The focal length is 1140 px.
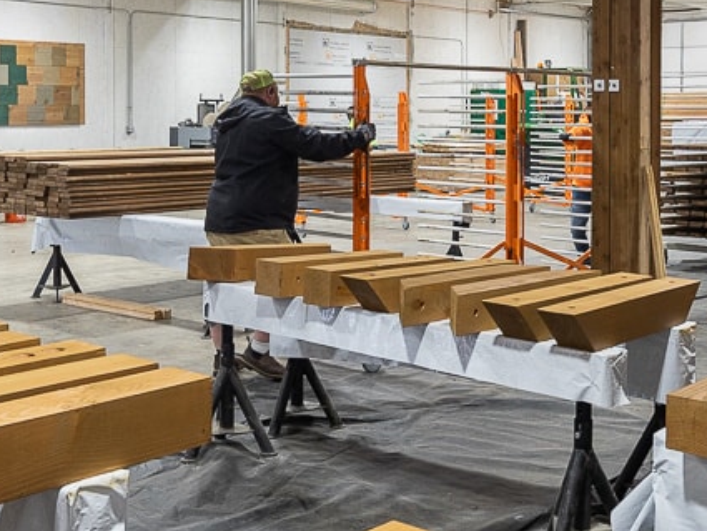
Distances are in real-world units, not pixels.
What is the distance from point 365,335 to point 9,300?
653 centimetres

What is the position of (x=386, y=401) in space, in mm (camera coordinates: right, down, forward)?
(186, 739, 6199)

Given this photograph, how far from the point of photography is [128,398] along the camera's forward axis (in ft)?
6.40

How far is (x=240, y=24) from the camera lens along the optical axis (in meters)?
19.4

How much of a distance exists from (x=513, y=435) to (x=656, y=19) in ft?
13.5

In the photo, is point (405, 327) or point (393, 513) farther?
point (393, 513)

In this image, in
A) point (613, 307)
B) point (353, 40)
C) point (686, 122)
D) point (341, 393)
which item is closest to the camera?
point (613, 307)

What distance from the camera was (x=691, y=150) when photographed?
11.6 meters

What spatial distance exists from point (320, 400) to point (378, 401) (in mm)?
560

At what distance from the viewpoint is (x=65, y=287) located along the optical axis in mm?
10559

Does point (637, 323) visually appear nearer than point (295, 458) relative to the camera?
Yes

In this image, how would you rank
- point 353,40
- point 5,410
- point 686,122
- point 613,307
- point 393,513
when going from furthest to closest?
1. point 353,40
2. point 686,122
3. point 393,513
4. point 613,307
5. point 5,410

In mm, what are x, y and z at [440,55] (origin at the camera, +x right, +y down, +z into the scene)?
(1760, -4234, 22809)

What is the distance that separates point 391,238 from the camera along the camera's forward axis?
14412mm

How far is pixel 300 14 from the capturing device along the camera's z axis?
20.2m

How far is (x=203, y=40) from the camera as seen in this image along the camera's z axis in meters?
18.9

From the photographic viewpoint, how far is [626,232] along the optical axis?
811 cm

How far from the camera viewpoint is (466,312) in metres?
3.52

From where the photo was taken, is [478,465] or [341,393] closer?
[478,465]

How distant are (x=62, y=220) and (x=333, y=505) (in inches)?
205

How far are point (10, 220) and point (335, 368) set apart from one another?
11091 millimetres

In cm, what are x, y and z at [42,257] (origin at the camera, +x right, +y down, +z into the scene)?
(-348, -10, 1298)

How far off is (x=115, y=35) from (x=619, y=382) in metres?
15.5
